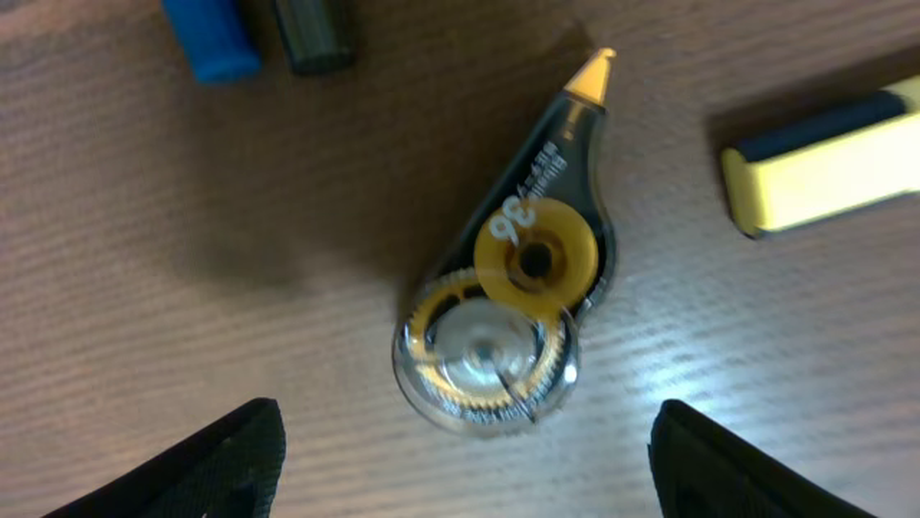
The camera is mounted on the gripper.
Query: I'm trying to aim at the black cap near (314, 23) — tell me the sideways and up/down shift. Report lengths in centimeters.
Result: left 3.0 / up 7.4
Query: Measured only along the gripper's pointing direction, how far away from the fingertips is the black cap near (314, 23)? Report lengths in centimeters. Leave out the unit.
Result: 3.8
